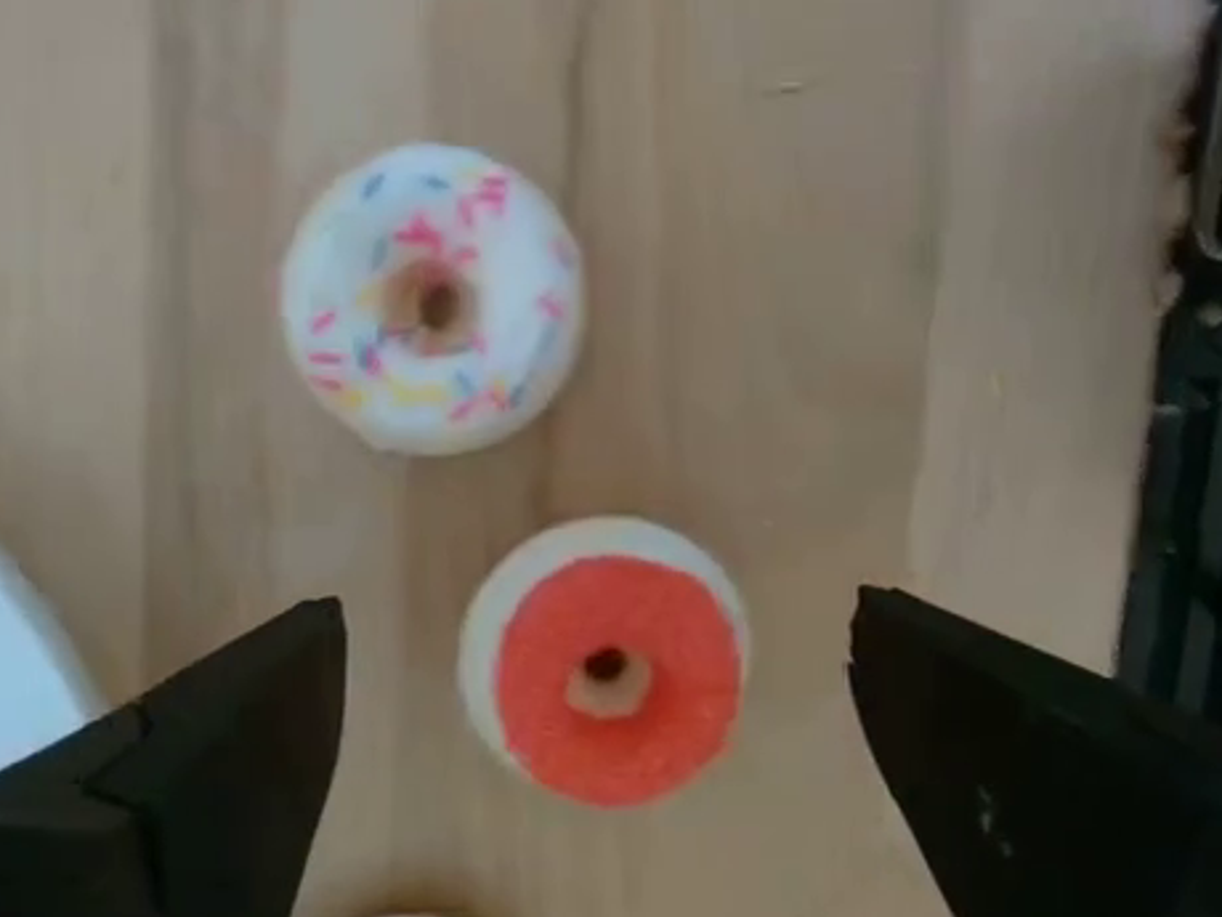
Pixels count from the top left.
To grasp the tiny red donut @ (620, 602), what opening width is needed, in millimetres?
41 mm
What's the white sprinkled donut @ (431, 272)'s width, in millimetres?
49 mm
